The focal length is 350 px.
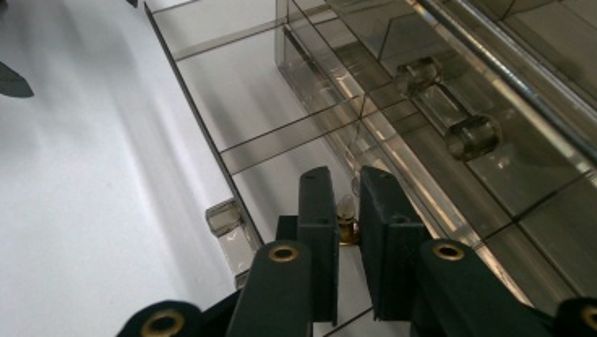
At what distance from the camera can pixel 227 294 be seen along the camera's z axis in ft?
0.506

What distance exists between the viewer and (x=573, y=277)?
8.7 cm

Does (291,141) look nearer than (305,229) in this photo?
No

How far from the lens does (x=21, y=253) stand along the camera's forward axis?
160 millimetres

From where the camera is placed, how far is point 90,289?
0.153m

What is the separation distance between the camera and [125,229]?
16.7 centimetres

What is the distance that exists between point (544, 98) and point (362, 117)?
0.080m

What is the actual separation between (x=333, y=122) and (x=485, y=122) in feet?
0.310

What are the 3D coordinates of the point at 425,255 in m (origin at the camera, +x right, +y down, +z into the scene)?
(0.024, 0.017, 0.066)

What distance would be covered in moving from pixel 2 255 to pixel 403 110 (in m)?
0.180

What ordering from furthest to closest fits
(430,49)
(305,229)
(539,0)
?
(539,0)
(430,49)
(305,229)

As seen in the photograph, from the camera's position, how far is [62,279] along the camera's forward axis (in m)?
0.155

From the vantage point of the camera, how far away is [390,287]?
7.5cm

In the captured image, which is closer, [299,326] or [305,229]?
[299,326]

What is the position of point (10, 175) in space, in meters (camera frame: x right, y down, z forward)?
(-0.141, 0.004, 0.179)

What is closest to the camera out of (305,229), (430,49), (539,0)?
(305,229)

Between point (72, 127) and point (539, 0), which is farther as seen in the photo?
point (72, 127)

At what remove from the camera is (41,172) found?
181mm

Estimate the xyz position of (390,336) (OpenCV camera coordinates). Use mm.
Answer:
(39, 71, 147)

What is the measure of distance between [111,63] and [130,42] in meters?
0.021

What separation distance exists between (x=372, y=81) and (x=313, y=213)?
0.251 ft

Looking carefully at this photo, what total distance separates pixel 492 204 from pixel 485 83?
3.7 cm

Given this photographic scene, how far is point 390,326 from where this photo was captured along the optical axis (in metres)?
0.149
